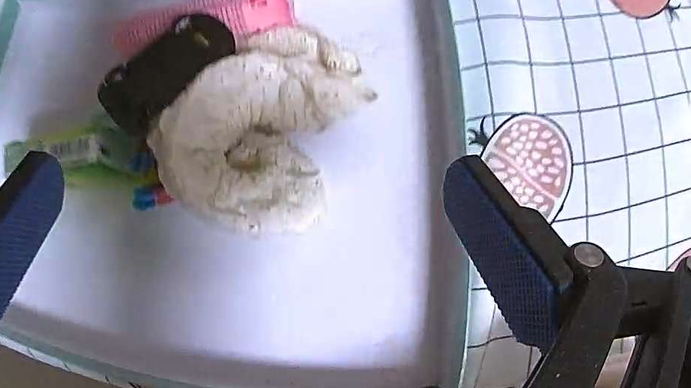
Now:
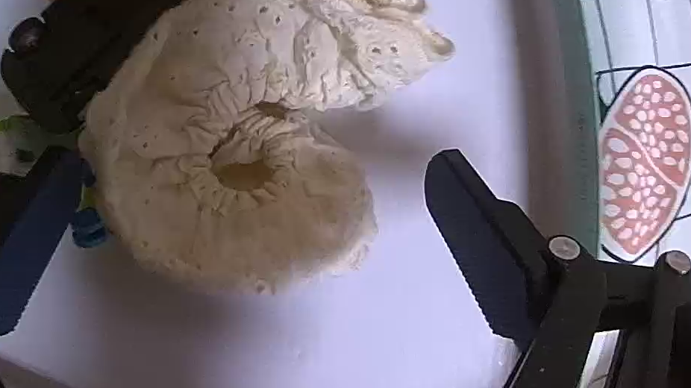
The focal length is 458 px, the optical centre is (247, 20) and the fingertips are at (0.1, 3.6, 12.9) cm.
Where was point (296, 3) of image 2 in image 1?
[281, 66]
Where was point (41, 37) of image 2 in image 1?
[124, 77]
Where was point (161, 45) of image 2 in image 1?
[200, 86]
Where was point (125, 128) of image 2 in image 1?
[179, 131]
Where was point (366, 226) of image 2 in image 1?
[319, 204]
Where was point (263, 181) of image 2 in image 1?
[256, 168]
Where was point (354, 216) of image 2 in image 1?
[312, 197]
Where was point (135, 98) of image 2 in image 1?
[185, 115]
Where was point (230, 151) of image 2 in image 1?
[237, 150]
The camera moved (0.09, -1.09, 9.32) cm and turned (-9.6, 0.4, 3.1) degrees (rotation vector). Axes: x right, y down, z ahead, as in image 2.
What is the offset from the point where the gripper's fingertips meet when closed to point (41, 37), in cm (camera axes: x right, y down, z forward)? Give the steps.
Match in image 1: (124, 77)
Lens distortion: too large to triangulate
Depth by eye ≈ 12.6 cm
Right of the camera ≈ -6.1 cm
Down from the camera ≈ 0.5 cm
From the fingertips = (right, down, depth) - fingertips = (-6.1, 0.5, 12.6) - (0.1, 3.6, 12.9) = (-6.2, -3.1, -0.3) cm
Would closing now pinch that exact spot? no
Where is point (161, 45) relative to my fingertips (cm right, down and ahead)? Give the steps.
Match in image 1: (200, 86)
Lens distortion: small
Without the rotation = (200, 86) rotated by (9.6, -0.4, -3.1) degrees = (199, 11)
Shift in x = 199 - 161 = 38 px
Pixels from centre = 199 - 247 = -48 px
Depth = (focal length * move right - pixels from centre * move ahead) / shift = (458 * 0.09 - (-48) * 9.32) / 38 = (41.22 - (-447.36)) / 38 = 488.58 / 38 = 12.9 cm
Right of the camera = (x - centre x) * depth / focal length = (161 - 247) * 12.9 / 458 = -2.4 cm
Down from the camera = (y - centre y) * depth / focal length = (45 - 20) * 12.9 / 458 = 0.7 cm
From the fingertips = (right, down, depth) - fingertips = (-2.4, 0.7, 12.9) - (0.1, 3.6, 12.9) = (-2.5, -2.9, 0.0) cm
Would closing now pinch that exact spot? no
